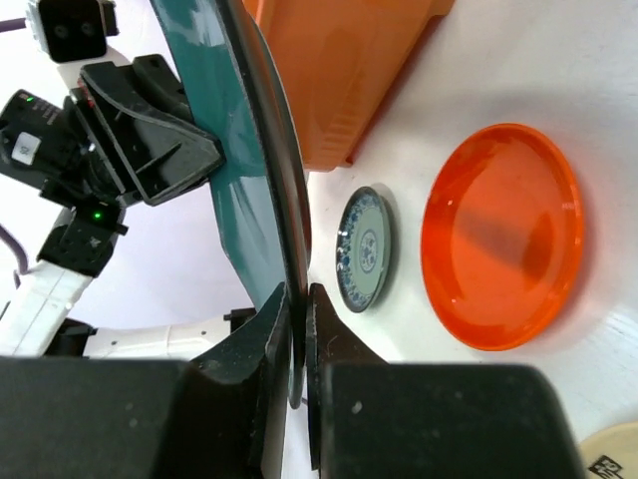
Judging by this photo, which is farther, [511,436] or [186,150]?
[186,150]

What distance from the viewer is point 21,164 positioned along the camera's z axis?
1.036ft

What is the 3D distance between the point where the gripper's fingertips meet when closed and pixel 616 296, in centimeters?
15.9

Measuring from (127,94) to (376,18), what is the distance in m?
0.222

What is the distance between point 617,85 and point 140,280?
0.846 m

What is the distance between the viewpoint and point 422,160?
38.1 cm

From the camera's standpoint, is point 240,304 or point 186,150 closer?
point 186,150

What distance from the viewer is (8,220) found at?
71.8 cm

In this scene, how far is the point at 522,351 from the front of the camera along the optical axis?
0.243 meters

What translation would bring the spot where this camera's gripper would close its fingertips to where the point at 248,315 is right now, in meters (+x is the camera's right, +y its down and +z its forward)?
(-0.097, 0.086, 0.420)

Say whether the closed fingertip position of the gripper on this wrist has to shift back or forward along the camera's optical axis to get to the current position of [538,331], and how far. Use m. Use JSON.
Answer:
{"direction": "forward", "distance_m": 0.067}

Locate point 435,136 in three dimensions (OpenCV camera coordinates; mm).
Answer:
(108, -102, 362)

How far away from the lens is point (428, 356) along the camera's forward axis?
1.129ft

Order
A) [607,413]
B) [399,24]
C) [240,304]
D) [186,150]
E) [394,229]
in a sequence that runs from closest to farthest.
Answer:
1. [607,413]
2. [186,150]
3. [399,24]
4. [394,229]
5. [240,304]

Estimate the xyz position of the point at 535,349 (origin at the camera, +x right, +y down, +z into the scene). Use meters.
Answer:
(0.131, 0.063, 0.234)

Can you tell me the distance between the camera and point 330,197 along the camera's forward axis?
2.161 feet

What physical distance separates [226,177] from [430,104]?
0.759 ft

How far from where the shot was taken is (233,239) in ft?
0.847

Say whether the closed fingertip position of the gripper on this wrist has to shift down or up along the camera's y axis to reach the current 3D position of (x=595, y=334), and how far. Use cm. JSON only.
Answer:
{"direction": "down", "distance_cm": 3.0}

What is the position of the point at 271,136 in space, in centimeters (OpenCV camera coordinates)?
(-1.2, -2.8, 10.1)

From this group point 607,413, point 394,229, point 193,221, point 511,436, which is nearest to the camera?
point 511,436

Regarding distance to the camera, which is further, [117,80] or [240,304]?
[240,304]

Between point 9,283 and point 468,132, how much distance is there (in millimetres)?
833

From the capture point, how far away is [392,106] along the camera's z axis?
45.5 cm

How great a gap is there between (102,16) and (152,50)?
0.473 m

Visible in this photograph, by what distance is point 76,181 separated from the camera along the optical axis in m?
0.350

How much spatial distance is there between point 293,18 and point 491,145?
0.650ft
